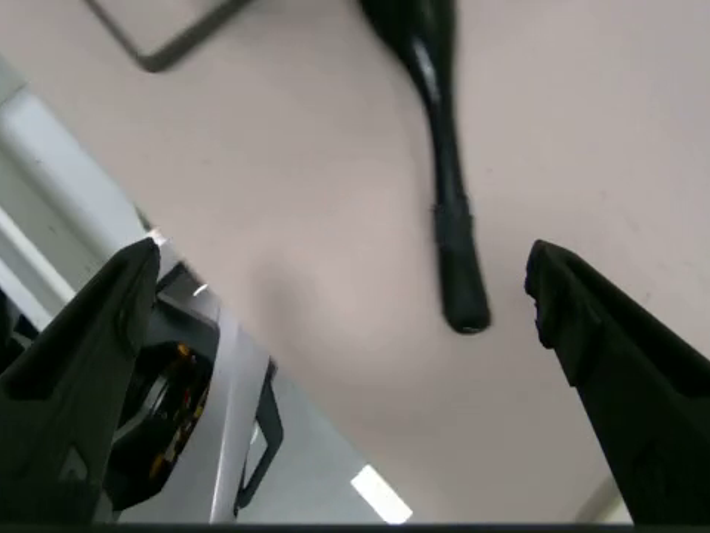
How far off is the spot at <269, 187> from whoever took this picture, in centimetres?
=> 19.2cm.
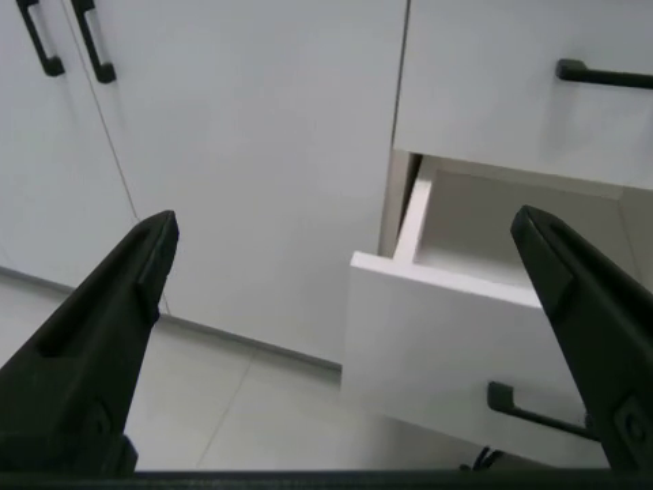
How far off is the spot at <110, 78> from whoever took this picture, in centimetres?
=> 51.6cm.
